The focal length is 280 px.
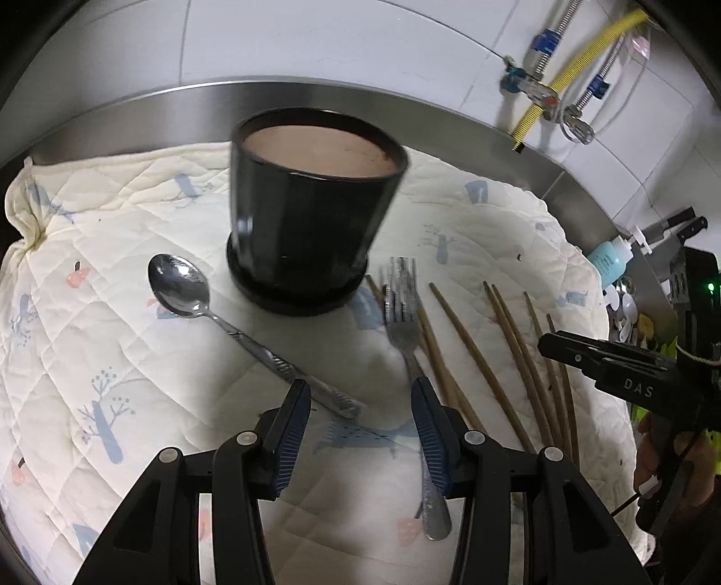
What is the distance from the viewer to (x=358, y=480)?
148 millimetres

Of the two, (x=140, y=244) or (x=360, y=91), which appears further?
(x=360, y=91)

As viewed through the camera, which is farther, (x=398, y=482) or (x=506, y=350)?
(x=506, y=350)

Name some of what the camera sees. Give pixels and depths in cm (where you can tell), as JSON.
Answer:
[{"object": "fork", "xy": [408, 342], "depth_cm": 21.0}, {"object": "blue bottle", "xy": [609, 261]}, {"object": "quilted cream mat", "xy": [90, 360]}, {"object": "yellow hose", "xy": [569, 75]}, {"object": "metal spoon", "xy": [235, 333], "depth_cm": 17.4}, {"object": "black pot", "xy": [311, 212], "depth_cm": 12.4}]

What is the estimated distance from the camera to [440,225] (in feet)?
0.994

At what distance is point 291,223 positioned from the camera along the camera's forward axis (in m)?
0.129

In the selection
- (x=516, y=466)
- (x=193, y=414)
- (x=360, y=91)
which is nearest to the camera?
(x=516, y=466)

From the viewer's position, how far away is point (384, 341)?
0.672 feet

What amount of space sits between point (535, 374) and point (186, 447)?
0.951 feet

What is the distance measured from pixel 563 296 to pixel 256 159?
0.398 metres

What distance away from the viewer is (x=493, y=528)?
0.042 metres

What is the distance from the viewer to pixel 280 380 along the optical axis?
168 millimetres

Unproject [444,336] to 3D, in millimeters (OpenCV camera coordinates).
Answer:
(69, 20, 223)

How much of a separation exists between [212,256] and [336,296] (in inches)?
4.22

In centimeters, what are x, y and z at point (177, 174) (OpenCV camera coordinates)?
(-18.1, -13.6, 20.5)

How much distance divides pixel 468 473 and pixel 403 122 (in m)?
0.326

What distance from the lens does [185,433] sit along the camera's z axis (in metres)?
0.131

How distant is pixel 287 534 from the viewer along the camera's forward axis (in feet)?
0.390
